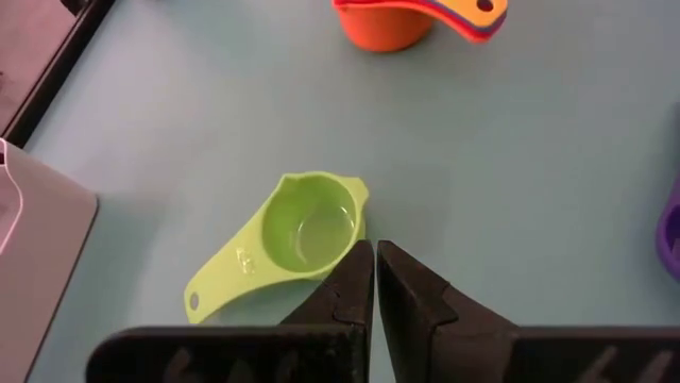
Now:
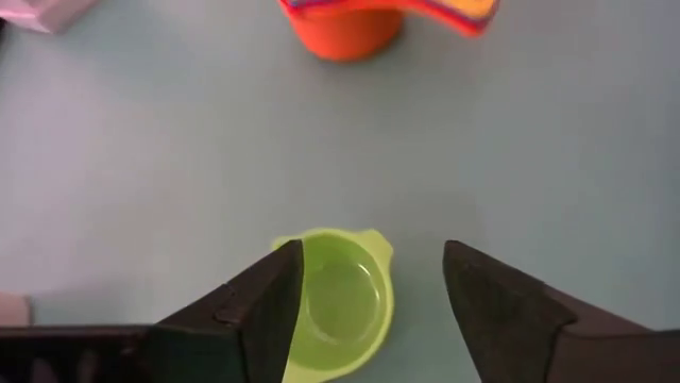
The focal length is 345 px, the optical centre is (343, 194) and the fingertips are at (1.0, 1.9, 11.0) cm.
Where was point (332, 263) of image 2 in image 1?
[322, 203]
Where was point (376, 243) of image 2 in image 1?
[357, 187]
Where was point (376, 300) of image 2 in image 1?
[349, 229]
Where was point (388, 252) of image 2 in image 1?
[364, 195]
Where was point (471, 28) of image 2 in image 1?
[477, 35]
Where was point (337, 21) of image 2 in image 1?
[373, 15]
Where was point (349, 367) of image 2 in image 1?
[310, 273]
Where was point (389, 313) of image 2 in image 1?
[352, 241]
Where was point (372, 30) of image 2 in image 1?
[404, 27]
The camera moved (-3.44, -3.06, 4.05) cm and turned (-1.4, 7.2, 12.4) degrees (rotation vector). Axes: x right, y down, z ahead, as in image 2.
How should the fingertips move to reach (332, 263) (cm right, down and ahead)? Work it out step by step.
In image 1: (322, 203)
Lens distortion: small
Corrected for the turn = (322, 203) rotated by (1.4, -7.2, -12.4) degrees = (280, 204)
Parallax in y = 204 - 263 = -59 px
Pixels from centre = 204 - 194 = 10 px
Depth = (focal length * move down - pixels from centre * move ahead) / parallax = (345 * (-3.06) - 10 * 4.05) / (-59) = (-1055.7 - 40.5) / (-59) = -1096.2 / (-59) = 18.6 cm
Right of the camera = (x - centre x) * depth / focal length = (332 - 343) * 18.6 / 345 = -0.6 cm
Down from the camera = (y - centre y) * depth / focal length = (263 - 194) * 18.6 / 345 = 3.7 cm
Offset = (right, down, depth) - fingertips = (-0.6, 3.7, 18.6) - (1.0, 1.9, 11.0) = (-1.6, 1.8, 7.6) cm
Between the fingers? no
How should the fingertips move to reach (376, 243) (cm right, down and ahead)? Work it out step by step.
In image 1: (357, 187)
Lens distortion: small
Corrected for the turn = (357, 187) rotated by (1.4, -7.2, -12.4) degrees = (311, 180)
Parallax in x = 311 - 376 = -65 px
Pixels from centre = 311 - 343 = -32 px
Depth = (focal length * move right - pixels from centre * move ahead) / parallax = (345 * (-3.44) - (-32) * 4.05) / (-65) = (-1186.8 - (-129.6)) / (-65) = -1057.2 / (-65) = 16.3 cm
Right of the camera = (x - centre x) * depth / focal length = (376 - 343) * 16.3 / 345 = 1.6 cm
Down from the camera = (y - centre y) * depth / focal length = (243 - 194) * 16.3 / 345 = 2.3 cm
Offset = (right, down, depth) - fingertips = (1.6, 2.3, 16.3) - (1.0, 1.9, 11.0) = (0.6, 0.4, 5.3) cm
Between the fingers? no
